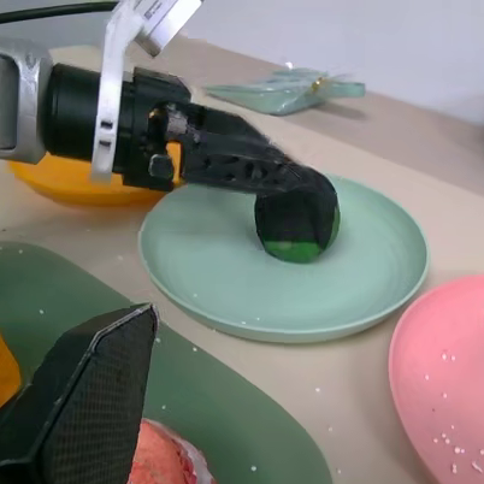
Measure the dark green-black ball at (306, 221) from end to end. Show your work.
True size ≈ 5.6 cm
Opposite edges: (259, 238), (339, 210)
Size in pixels = √((339 - 259)² + (238 - 210)²) = 85 px
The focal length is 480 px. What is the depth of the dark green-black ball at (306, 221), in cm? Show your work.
Distance from the camera = focal length · true size / size in pixels = 480 · 5.6 / 85 = 31.6 cm
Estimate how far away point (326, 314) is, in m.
0.283
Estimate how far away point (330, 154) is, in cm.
47.8
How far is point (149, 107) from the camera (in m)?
0.251
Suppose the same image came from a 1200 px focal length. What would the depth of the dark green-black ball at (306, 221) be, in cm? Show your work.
Distance from the camera = focal length · true size / size in pixels = 1200 · 5.6 / 85 = 79.1 cm
